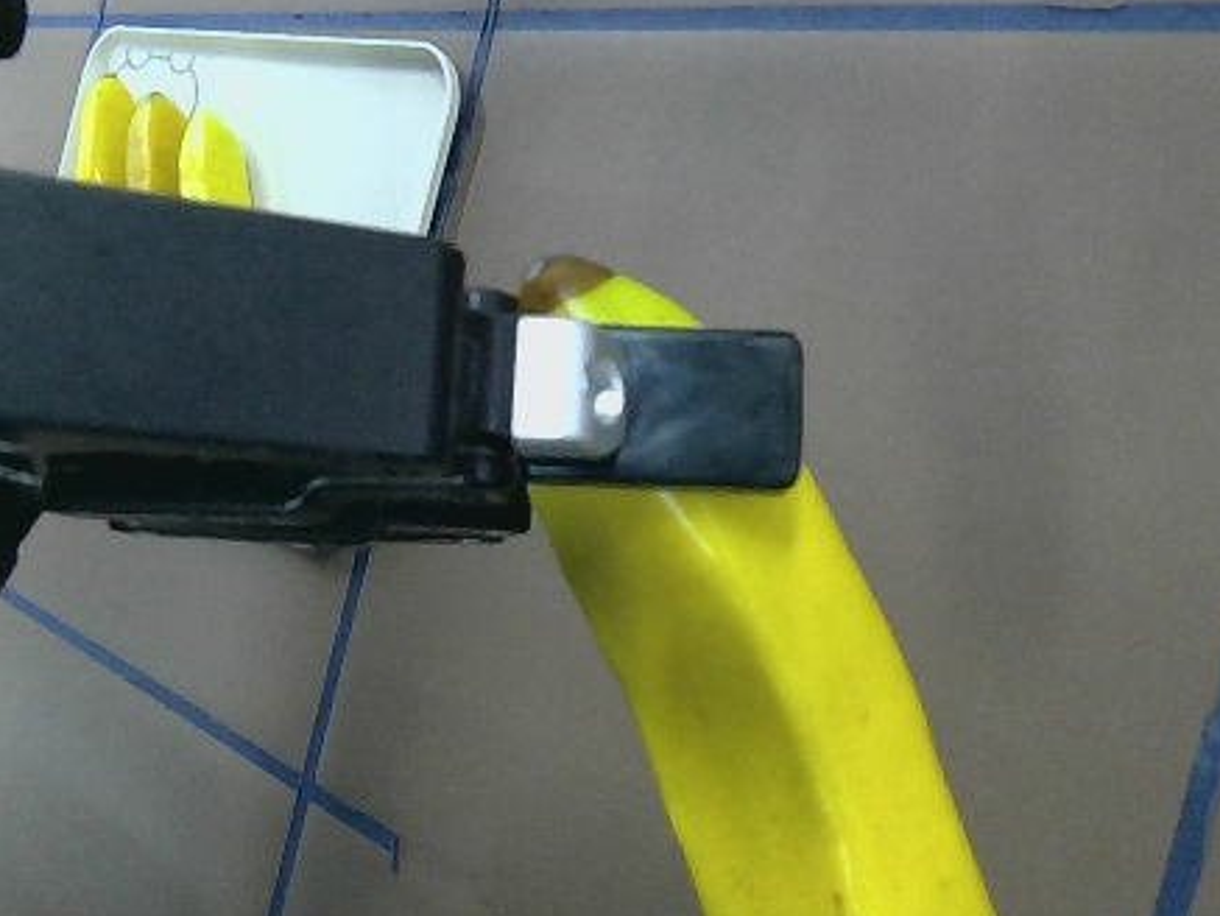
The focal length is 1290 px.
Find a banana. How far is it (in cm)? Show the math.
Pixel: (727, 601)
Edge pixels: (674, 821), (927, 731)
Apparent size = √((927 − 674)² + (821 − 731)²) = 269 px
Real size ≈ 3.7 cm
Distance = focal length × real size / apparent size = 1290 × 3.7 / 269 = 17.7 cm
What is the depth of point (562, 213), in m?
0.596
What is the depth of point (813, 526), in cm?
16.8
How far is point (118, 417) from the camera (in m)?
0.115
